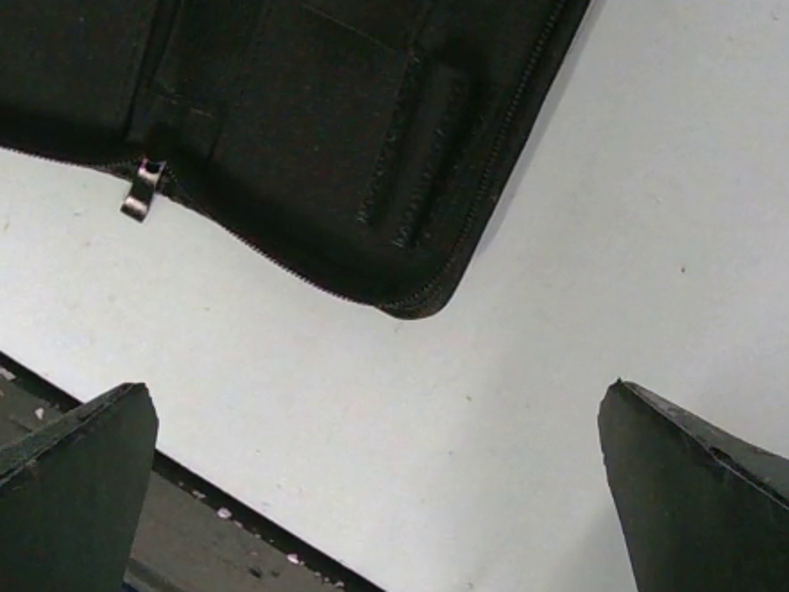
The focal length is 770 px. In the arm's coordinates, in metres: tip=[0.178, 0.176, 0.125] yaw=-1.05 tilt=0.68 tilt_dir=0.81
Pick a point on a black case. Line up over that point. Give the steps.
Black case: at (263, 42)
Spot straight below the gripper: (445, 295)
Gap right in the image: about -0.060 m
Gap up in the image: about 0.076 m
Image right, in the arm's axes = (cos(yaw), sin(yaw)) = (cos(-1.05), sin(-1.05)) = (0.498, -0.867)
Image up, in the arm's axes = (-sin(yaw), cos(yaw)) = (0.867, 0.498)
Move = gap right * image right + gap up * image up = -0.060 * (0.498, -0.867) + 0.076 * (0.867, 0.498) = (0.036, 0.090) m
Target = tip + move = (0.178, 0.176) + (0.036, 0.090) = (0.214, 0.266) m
Length of the move = sqrt(0.036^2 + 0.090^2) = 0.097 m
Lined up before moving (within 0.02 m)? 0.097 >= 0.02, so no
